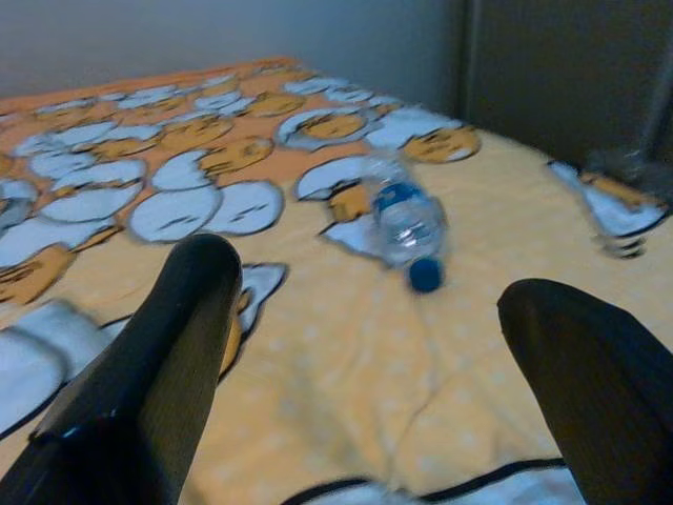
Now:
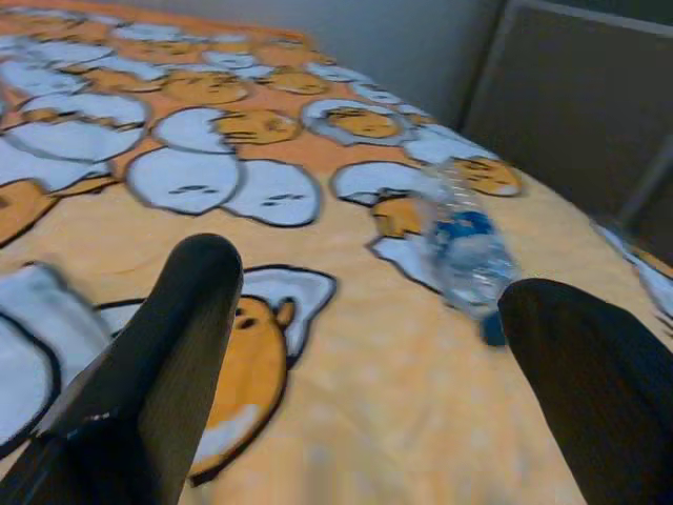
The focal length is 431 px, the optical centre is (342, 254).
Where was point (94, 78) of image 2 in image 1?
[102, 151]
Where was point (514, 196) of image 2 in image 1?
[466, 158]
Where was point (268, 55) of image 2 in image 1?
[250, 86]
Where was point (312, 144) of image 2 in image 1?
[281, 158]
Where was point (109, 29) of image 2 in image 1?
[115, 104]
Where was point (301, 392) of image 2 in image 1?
[250, 356]
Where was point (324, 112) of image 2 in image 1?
[295, 126]
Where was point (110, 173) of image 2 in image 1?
[115, 224]
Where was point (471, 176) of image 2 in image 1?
[425, 149]
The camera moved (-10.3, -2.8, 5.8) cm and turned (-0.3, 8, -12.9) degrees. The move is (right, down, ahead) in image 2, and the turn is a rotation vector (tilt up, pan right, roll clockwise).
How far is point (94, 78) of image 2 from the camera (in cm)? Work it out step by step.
Match in image 1: (102, 151)
Lens distortion: small
With the camera's turn undone = (102, 151) rotated by (0.3, -8, 12.9) degrees = (49, 76)
Shift in x = 49 - 94 = -45 px
Pixels from centre = 49 - 342 = -293 px
Depth = (focal length × move right - pixels from centre × move ahead) / shift = (431 × (-10.3) - (-293) × 5.8) / (-45) = (-4439.3 - (-1699.4)) / (-45) = -2739.9 / (-45) = 60.9 cm
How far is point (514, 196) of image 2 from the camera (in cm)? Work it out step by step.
Match in image 1: (466, 158)
Lens distortion: small
With the camera's turn undone = (466, 158) rotated by (0.3, -8, 12.9) degrees = (421, 181)
Shift in x = 421 - 514 = -93 px
Pixels from centre = 421 - 342 = 79 px
Depth = (focal length × move right - pixels from centre × move ahead) / shift = (431 × (-10.3) - 79 × 5.8) / (-93) = (-4439.3 - 458.2) / (-93) = -4897.5 / (-93) = 52.7 cm
